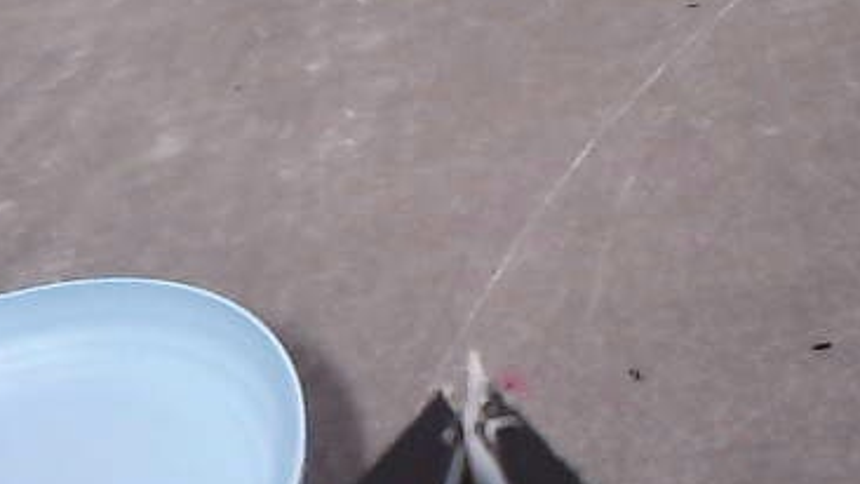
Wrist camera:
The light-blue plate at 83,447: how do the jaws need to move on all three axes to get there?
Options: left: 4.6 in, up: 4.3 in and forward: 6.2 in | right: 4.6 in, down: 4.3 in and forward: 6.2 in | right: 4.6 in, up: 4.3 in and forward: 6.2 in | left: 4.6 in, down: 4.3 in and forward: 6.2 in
left: 4.6 in, down: 4.3 in and forward: 6.2 in

